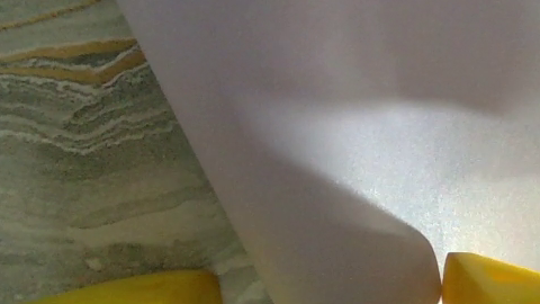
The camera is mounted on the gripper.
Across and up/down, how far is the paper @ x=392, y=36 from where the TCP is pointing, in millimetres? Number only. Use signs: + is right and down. 12, -50
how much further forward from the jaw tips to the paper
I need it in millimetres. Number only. 7
